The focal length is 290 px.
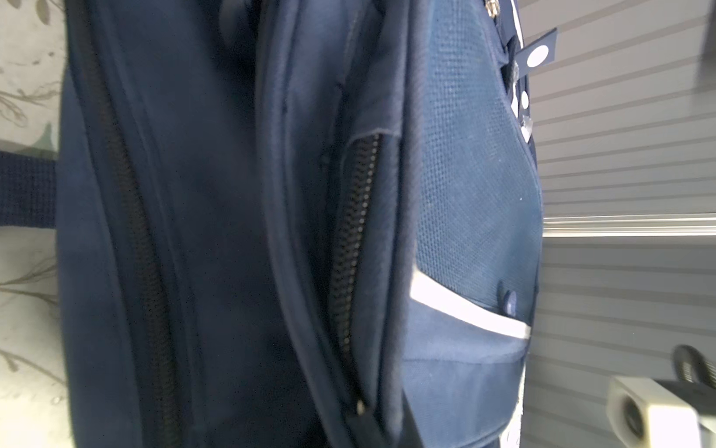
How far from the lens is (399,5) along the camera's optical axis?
0.07 m

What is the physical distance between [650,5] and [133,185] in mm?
586

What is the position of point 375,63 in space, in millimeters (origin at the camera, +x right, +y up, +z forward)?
(4, 36, 71)

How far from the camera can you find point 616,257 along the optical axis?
701 millimetres

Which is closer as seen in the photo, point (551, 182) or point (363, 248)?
point (363, 248)

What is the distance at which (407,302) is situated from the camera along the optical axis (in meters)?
0.07

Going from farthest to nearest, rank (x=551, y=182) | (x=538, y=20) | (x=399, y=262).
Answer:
(x=551, y=182)
(x=538, y=20)
(x=399, y=262)

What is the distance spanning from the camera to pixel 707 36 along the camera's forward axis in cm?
37.5

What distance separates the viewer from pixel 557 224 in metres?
0.81

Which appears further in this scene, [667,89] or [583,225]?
[583,225]

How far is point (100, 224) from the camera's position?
3.48 inches

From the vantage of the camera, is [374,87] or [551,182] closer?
[374,87]

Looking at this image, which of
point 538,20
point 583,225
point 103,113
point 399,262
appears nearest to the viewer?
point 399,262

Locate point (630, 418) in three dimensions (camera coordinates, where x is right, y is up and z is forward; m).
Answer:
(0.150, -0.100, 0.152)

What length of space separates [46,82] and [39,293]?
77 millimetres

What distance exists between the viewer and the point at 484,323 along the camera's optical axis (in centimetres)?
15.3

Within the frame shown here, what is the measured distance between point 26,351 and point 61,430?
3.3 cm

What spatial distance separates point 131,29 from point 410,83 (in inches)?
3.41

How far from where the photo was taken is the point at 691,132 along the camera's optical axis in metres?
0.48

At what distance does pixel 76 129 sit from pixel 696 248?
99.1 cm

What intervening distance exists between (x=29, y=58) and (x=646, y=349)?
93.8 centimetres

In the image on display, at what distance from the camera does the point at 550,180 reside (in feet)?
2.27

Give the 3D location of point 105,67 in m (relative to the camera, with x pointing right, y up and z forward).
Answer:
(-0.074, 0.043, 0.090)
